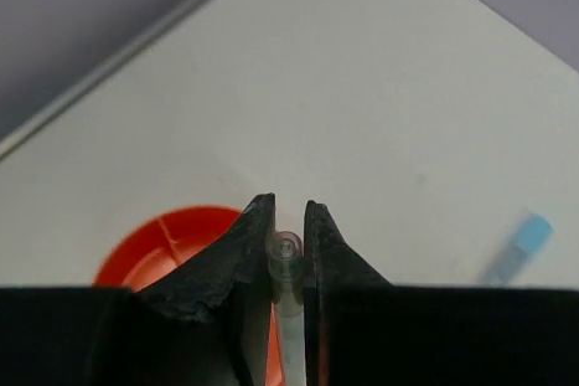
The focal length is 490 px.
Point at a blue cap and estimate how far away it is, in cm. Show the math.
Pixel: (534, 233)
Endpoints: (520, 225), (545, 244)
Apparent size = sqrt((545 - 520)^2 + (244 - 225)^2) = 31 px
Actual size: about 3.2 cm
Depth = focal length * actual size / apparent size = 490 * 3.2 / 31 = 50.6 cm
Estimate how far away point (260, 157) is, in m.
0.468
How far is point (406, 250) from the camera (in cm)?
45.8
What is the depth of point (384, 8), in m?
0.579
